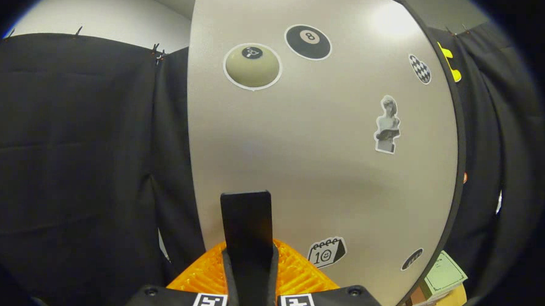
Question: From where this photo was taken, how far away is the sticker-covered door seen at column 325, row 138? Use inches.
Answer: 6.2 in

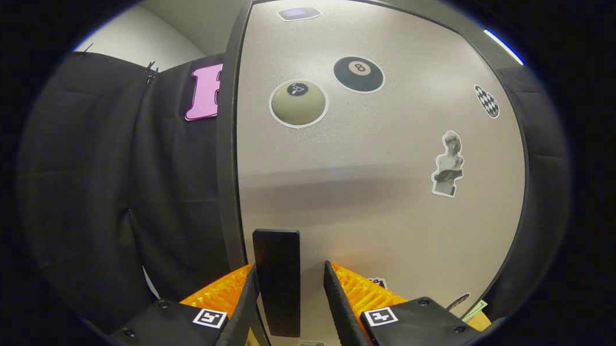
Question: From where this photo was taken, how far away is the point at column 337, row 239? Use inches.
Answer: 5.5 in

